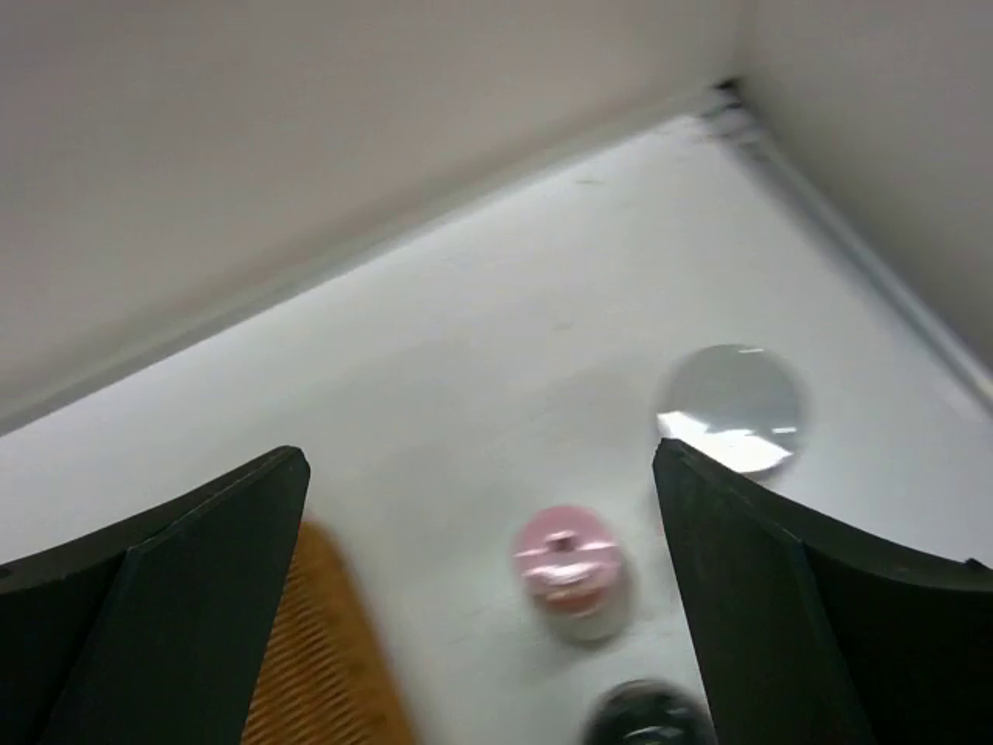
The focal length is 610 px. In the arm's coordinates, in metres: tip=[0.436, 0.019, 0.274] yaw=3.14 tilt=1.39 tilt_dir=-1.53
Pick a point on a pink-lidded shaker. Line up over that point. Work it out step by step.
Pink-lidded shaker: pixel (570, 562)
Going straight down, the gripper lands at: (562, 573)
Error right in the picture ≈ 0.004 m
Error up in the picture ≈ 0.004 m
Picture right, in the arm's axes = (cos(yaw), sin(yaw)) = (cos(3.14), sin(3.14)) = (-1.000, 0.002)
Picture up, in the arm's axes = (-sin(yaw), cos(yaw)) = (-0.002, -1.000)
Move = error right · picture right + error up · picture up = 0.004 · (-1.000, 0.002) + 0.004 · (-0.002, -1.000) = (-0.004, -0.004) m
New position = tip + move = (0.436, 0.019) + (-0.004, -0.004) = (0.432, 0.015) m
Length of the move = √((-0.004)² + (-0.004)²) = 0.006 m
Lined up before moving (within 0.02 m)? 0.006 < 0.02, so yes
